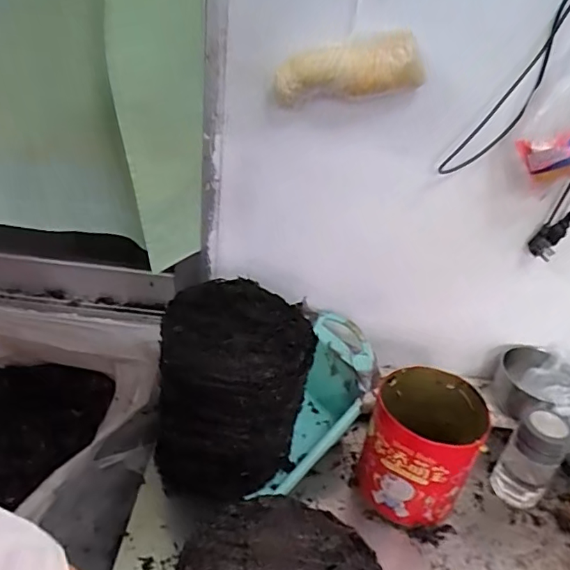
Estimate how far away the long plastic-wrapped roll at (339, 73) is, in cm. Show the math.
Edge pixels: (272, 84), (421, 57)
Actual span: about 21.3 cm
Span in the image = sqrt((421 - 272)^2 + (84 - 57)^2) = 151 px
Focal length: about 500 px
Distance = focal length * actual span / span in the image = 500 * 21.3 / 151 = 70.5 cm
